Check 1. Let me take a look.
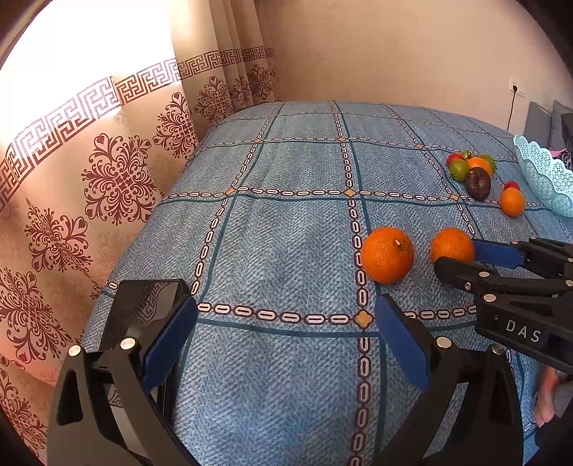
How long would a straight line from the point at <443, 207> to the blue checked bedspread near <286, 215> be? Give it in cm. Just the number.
16.9
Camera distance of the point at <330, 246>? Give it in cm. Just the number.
17.3
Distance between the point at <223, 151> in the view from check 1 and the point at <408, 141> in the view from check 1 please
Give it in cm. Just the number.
29.0
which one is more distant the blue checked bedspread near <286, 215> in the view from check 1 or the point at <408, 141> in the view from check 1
point at <408, 141> in the view from check 1
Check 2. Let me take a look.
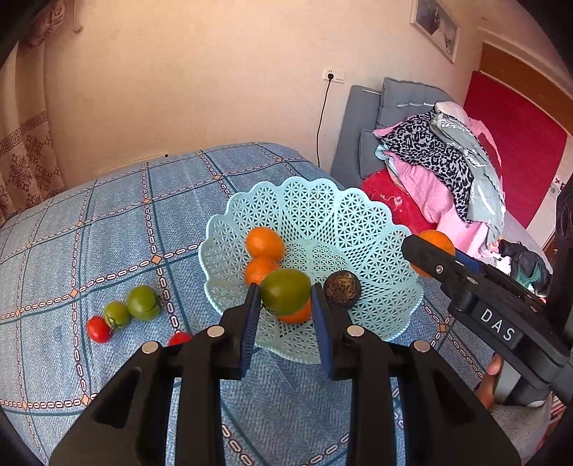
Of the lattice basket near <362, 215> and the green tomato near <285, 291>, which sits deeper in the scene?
lattice basket
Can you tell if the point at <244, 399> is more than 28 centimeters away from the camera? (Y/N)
N.
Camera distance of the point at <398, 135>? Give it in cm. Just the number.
116.7
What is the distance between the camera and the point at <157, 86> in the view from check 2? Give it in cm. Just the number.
68.9
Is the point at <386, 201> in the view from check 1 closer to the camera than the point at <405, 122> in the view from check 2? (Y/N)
Y.
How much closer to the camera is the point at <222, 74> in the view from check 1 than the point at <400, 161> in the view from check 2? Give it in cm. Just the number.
70.0
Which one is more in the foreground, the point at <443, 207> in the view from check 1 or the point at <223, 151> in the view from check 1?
point at <443, 207> in the view from check 1
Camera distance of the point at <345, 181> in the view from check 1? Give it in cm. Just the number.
22.6
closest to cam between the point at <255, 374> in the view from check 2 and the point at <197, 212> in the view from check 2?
point at <255, 374> in the view from check 2
